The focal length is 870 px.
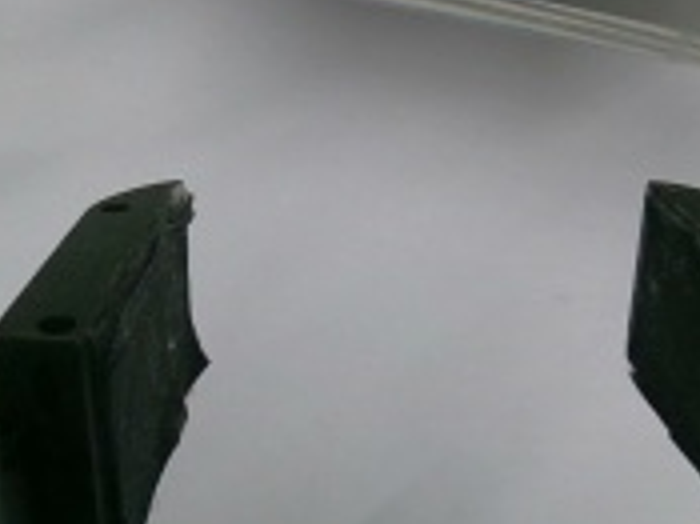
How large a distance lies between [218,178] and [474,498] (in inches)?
3.51

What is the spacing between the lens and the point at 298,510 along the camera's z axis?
0.148 meters

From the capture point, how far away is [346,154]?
0.675ft

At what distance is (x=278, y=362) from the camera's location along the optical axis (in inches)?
6.52

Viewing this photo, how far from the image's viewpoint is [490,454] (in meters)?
0.160

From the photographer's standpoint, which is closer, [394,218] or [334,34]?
[394,218]

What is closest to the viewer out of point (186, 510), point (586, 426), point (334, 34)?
point (186, 510)

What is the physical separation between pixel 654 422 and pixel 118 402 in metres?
0.125

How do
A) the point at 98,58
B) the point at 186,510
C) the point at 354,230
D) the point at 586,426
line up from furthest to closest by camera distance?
the point at 98,58
the point at 354,230
the point at 586,426
the point at 186,510

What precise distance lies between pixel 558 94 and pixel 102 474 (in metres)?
0.188

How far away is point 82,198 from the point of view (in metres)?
0.184

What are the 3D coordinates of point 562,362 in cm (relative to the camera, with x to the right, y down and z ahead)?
(4.3, 2.0, 17.6)

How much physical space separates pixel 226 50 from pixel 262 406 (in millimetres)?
105

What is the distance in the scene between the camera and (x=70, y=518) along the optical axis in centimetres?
7.4

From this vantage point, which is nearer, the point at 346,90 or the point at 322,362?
the point at 322,362

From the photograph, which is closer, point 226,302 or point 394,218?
point 226,302

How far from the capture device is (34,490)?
0.240ft

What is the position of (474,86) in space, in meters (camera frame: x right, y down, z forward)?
(0.033, -0.047, 0.230)

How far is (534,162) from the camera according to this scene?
21.4 cm

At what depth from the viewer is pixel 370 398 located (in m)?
0.164

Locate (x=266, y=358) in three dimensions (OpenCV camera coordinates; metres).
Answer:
(-0.016, 0.018, 0.166)

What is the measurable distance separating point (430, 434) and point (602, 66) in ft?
0.438
